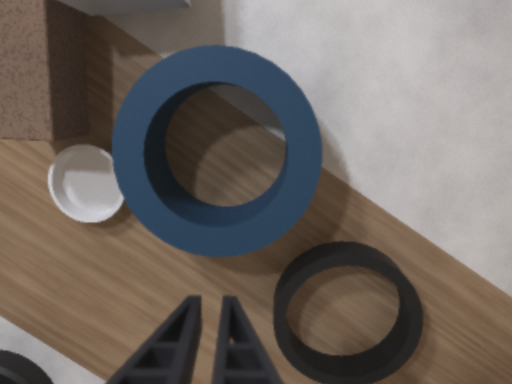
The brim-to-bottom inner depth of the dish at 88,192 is 0.9cm.
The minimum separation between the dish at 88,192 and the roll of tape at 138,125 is 0.9cm.
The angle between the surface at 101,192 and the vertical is 90°.
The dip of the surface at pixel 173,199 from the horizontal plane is 90°.
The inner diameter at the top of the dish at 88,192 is 4.5cm.
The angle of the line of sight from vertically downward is 12°.
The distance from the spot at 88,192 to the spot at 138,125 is 8.1cm.
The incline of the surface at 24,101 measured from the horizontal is 0°.
